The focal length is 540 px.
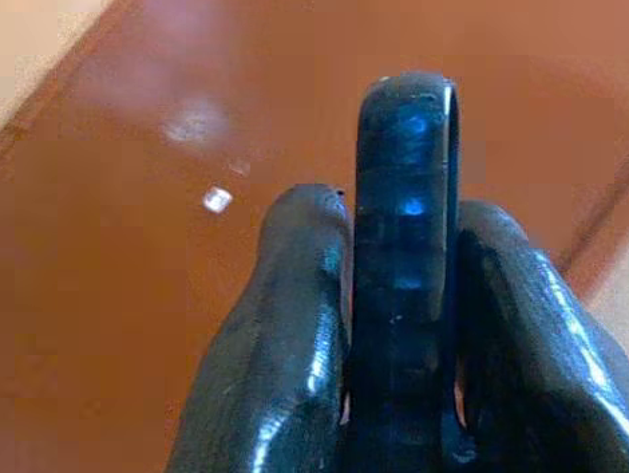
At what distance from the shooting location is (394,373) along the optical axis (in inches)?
2.76

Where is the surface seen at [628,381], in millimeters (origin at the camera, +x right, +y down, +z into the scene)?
(34, 16, 57)

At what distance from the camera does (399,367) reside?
0.070 meters

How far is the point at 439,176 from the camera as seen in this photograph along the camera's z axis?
0.242ft

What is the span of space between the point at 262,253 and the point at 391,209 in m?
0.020

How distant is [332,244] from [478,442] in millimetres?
33

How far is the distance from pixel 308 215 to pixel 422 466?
3.9 cm

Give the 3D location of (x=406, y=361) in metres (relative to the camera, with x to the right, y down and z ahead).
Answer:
(0.012, 0.016, 0.070)

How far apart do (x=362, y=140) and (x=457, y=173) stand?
0.015 metres

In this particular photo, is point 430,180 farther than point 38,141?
No

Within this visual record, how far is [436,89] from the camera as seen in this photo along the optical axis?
0.251ft

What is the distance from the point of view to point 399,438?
69mm

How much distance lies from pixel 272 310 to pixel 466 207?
3.8 cm

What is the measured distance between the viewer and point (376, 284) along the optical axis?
2.84 inches

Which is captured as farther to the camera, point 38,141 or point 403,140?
point 38,141

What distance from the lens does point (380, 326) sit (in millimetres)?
71

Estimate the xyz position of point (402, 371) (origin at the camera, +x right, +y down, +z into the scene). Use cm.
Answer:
(1.1, 1.7, 7.0)

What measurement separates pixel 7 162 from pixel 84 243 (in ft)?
0.727

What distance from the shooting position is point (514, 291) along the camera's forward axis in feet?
0.219

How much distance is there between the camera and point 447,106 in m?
0.076
